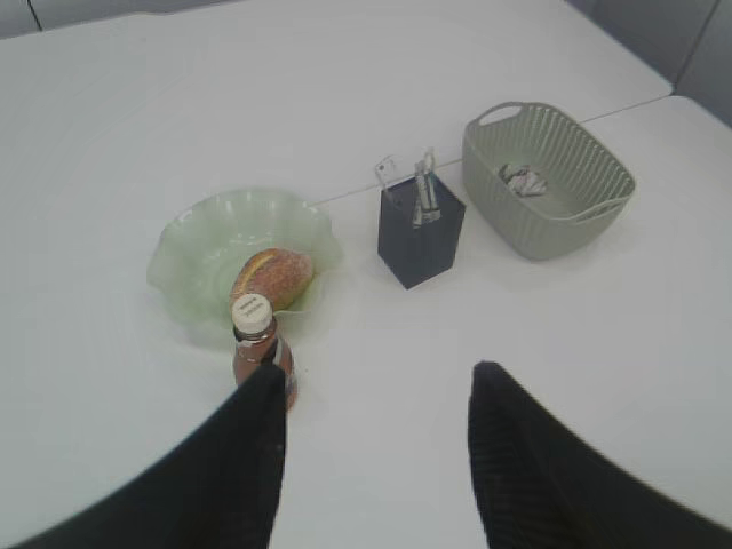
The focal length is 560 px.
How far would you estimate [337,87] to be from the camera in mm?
949

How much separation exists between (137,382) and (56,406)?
0.081 metres

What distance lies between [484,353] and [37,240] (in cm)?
57.7

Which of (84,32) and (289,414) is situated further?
(84,32)

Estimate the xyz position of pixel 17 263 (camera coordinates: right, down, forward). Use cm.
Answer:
(-43.3, 0.8, 70.4)

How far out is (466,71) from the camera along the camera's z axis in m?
0.983

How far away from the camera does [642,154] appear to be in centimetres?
84.9

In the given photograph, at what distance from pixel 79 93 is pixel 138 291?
0.440 metres

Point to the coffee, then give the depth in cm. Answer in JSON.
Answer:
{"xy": [264, 356], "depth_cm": 48.9}

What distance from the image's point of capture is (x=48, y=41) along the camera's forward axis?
3.354ft

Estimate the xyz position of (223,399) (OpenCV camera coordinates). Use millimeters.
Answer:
(-150, 149, 593)

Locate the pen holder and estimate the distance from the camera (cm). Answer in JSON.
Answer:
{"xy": [422, 235], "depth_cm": 62.3}

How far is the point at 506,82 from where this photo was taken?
0.963 meters

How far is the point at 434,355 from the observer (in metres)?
0.630

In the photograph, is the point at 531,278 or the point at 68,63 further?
the point at 68,63

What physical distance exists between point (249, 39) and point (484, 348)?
73.0 cm

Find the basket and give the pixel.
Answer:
(578, 219)

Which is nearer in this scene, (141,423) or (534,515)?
(534,515)

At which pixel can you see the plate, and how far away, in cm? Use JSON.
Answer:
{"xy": [189, 269], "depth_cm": 66.7}

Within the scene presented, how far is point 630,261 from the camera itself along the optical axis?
2.364 ft

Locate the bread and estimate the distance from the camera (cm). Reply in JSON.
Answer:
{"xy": [276, 278], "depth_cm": 60.8}

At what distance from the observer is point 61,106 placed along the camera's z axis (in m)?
0.904
